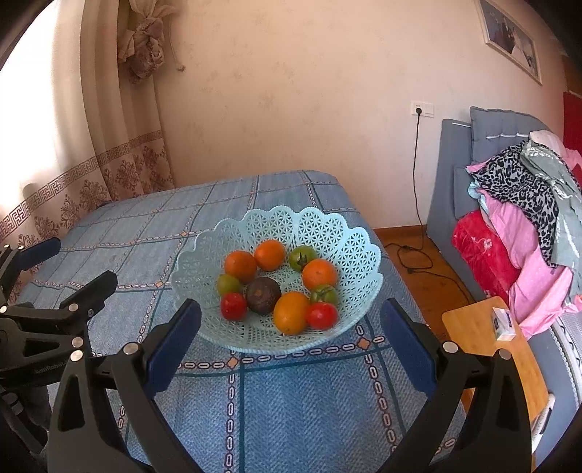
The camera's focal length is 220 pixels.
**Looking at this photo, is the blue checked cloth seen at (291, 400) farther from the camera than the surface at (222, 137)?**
no

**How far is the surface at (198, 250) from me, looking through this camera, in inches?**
10.0 in

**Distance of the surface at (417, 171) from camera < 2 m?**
yes

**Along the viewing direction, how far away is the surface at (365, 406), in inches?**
5.3 in

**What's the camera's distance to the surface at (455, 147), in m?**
1.019 m

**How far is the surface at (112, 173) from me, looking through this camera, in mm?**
684 mm

